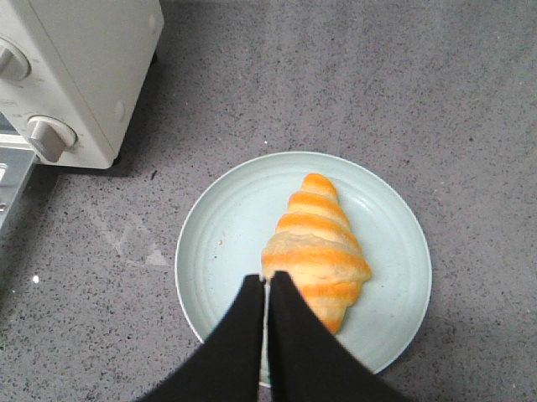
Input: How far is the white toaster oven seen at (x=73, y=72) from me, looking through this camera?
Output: I'd estimate 288 millimeters.
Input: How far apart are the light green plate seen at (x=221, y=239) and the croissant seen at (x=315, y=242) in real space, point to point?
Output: They're about 91 millimeters apart.
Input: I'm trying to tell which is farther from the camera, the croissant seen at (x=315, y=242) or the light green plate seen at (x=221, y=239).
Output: Farther: the light green plate
